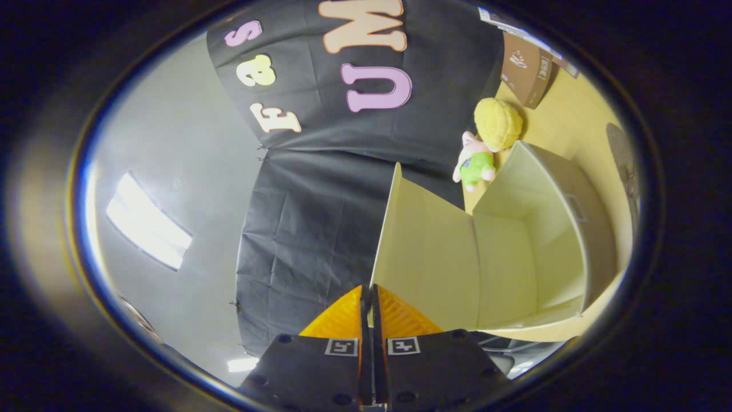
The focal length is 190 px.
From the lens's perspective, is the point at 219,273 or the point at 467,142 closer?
the point at 467,142

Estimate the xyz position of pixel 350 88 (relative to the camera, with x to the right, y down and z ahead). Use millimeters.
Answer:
(-90, -655, 679)

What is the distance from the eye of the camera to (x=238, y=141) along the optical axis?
1.07m

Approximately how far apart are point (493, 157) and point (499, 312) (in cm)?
54.3

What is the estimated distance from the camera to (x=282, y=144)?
1.14 metres

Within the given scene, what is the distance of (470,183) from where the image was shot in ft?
1.97

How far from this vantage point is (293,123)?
36.97 inches

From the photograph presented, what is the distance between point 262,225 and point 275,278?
38.9 cm

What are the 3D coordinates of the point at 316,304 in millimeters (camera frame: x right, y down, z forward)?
(-302, 584, 908)

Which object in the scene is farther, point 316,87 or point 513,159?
point 316,87

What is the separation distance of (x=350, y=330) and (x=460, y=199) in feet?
3.97

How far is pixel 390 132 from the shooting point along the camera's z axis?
0.93 metres

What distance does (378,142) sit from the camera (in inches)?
40.17

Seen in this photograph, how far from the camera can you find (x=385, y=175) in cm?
114.1

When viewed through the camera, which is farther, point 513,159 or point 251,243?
point 251,243

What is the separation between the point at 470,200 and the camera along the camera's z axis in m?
0.74

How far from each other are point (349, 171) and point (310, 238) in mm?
526

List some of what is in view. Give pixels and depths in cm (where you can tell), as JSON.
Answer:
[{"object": "storage box", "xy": [577, 229]}, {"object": "ceiling light", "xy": [148, 222]}, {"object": "yellow table", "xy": [572, 120]}, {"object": "brown carton", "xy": [529, 68]}, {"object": "plush toy", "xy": [486, 149], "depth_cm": 50.5}]
